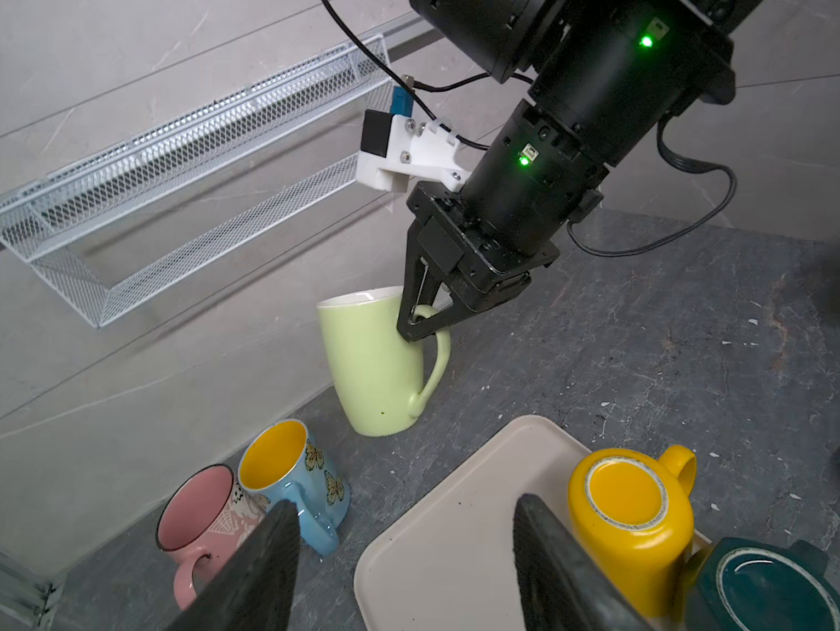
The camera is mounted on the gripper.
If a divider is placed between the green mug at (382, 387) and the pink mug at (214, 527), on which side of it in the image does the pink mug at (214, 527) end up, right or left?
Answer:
Left
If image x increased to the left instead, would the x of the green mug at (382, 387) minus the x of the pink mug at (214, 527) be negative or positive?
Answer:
Negative
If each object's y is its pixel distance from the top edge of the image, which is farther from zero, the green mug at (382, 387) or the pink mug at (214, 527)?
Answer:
The pink mug
